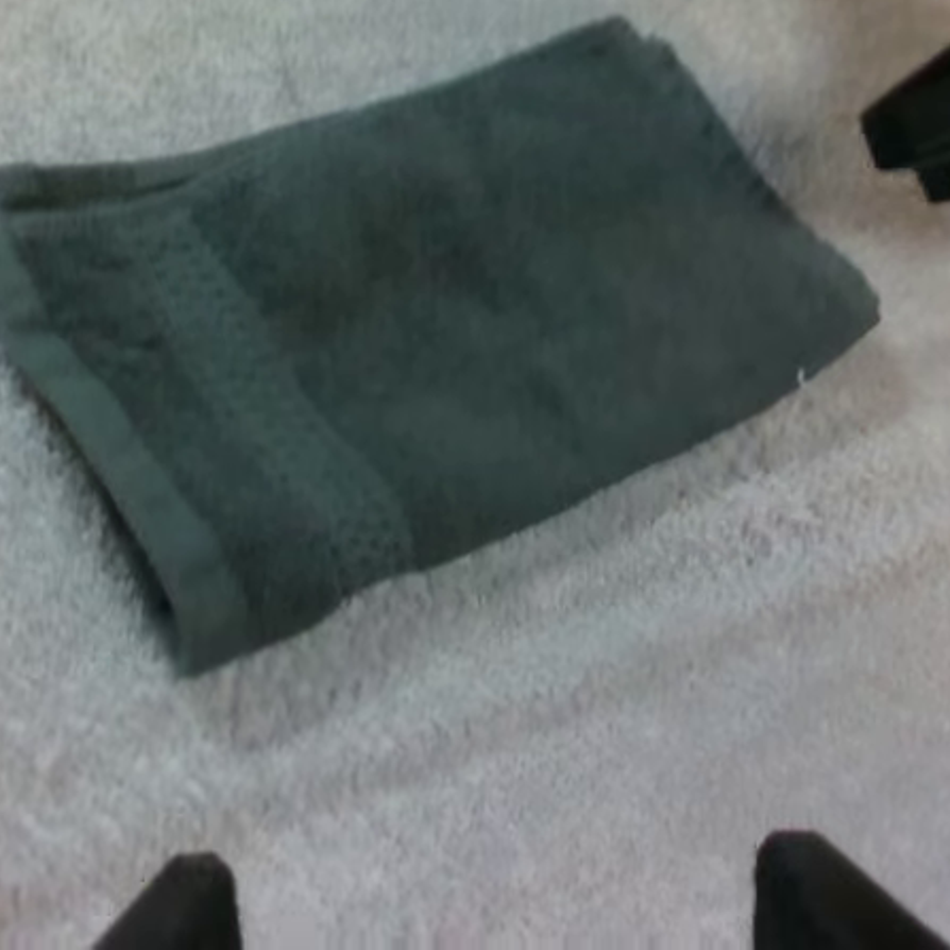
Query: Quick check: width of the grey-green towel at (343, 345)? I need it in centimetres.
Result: Close to 12.9 centimetres.
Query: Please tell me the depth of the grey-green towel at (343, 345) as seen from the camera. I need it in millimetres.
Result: I'd estimate 341 millimetres.
